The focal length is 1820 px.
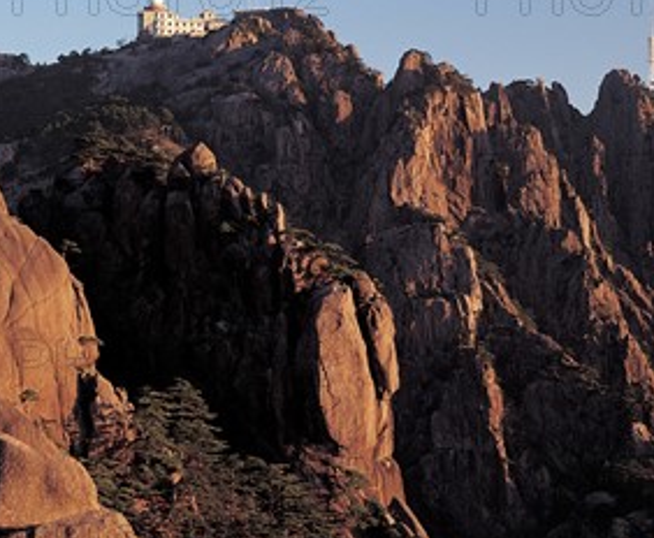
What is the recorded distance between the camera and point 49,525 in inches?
2116

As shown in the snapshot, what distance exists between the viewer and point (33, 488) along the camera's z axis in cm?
5745

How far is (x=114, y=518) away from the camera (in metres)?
55.8

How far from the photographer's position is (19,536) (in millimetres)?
53381

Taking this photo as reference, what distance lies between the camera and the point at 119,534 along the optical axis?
55.5m

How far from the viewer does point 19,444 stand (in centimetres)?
5973
